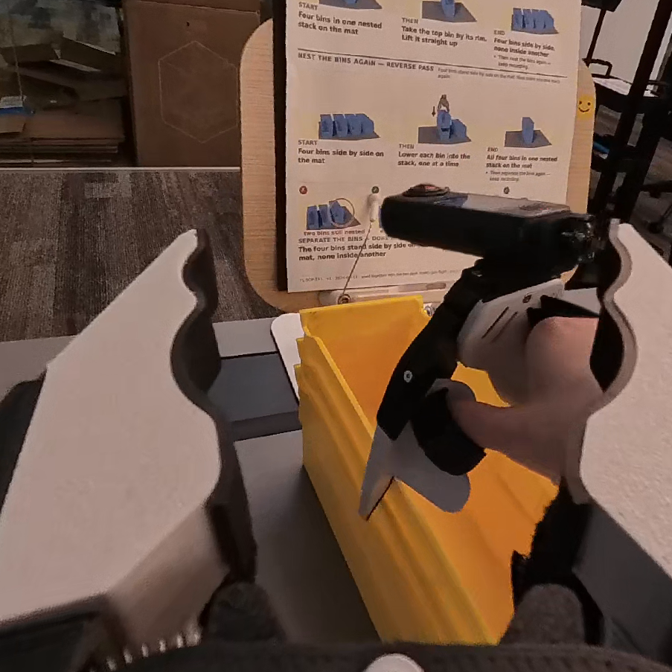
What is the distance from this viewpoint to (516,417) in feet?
0.875

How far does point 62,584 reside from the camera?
70mm

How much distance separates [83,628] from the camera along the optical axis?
0.217 ft

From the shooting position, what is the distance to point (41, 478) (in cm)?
8.1

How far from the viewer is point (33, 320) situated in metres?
1.847

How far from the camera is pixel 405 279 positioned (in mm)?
522

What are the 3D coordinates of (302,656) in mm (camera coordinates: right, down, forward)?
(-2, 28, 57)

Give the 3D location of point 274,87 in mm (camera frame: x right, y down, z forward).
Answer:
(-43, -192, 448)

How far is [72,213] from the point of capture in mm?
2396

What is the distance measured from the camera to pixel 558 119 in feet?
1.735

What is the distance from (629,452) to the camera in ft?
0.240
